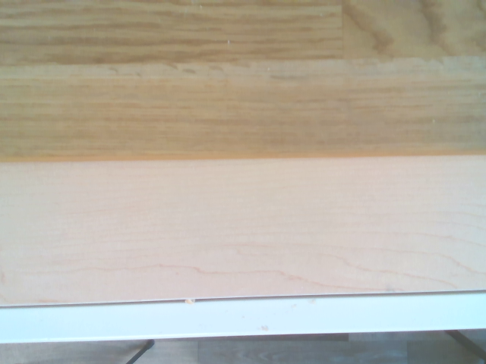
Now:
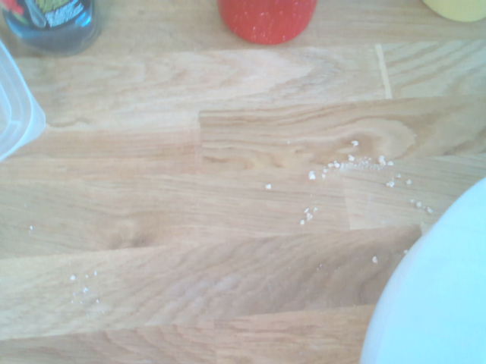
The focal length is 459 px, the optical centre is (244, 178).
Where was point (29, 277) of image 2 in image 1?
out of view
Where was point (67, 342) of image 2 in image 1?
out of view
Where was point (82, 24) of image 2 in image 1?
out of view
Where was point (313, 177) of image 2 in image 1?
out of view
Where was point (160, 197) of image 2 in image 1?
out of view
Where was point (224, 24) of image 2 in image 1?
out of view
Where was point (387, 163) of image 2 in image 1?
out of view
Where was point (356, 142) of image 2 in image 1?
out of view
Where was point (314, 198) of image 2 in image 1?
out of view
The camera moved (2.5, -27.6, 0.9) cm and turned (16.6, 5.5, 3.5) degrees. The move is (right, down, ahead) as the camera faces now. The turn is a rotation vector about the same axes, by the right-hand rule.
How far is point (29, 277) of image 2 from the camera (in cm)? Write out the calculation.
Match in image 1: out of view, so can't triangulate
Estimated depth ~ 29.2 cm
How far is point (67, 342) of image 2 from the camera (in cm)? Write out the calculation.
Match in image 1: out of view, so can't triangulate
Estimated depth ~ 28.1 cm
